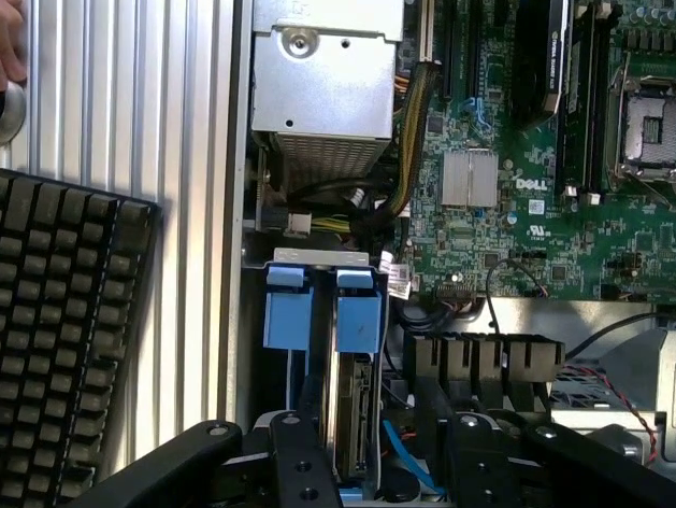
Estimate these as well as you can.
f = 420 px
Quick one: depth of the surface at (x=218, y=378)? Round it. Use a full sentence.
The surface at (x=218, y=378) sits 0.18 metres from the camera.

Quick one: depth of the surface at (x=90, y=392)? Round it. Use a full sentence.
The surface at (x=90, y=392) sits 0.32 metres from the camera.

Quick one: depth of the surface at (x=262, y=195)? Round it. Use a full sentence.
The surface at (x=262, y=195) sits 0.22 metres from the camera.

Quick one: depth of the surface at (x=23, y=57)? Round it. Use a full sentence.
The surface at (x=23, y=57) sits 0.34 metres from the camera.

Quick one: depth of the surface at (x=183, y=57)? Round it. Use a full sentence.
The surface at (x=183, y=57) sits 0.35 metres from the camera.

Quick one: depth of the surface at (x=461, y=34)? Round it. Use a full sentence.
The surface at (x=461, y=34) sits 0.34 metres from the camera.

